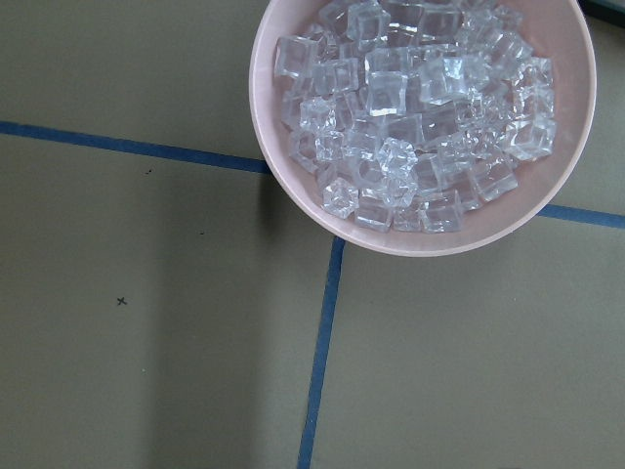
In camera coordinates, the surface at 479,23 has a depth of 298 millimetres.
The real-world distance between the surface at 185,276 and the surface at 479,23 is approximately 286 millimetres.
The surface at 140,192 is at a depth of 368 millimetres.
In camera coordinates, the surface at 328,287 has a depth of 369 millimetres.
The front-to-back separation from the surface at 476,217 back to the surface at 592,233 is 60 millimetres.
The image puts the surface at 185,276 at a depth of 370 millimetres.
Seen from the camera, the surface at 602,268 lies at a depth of 366 millimetres.
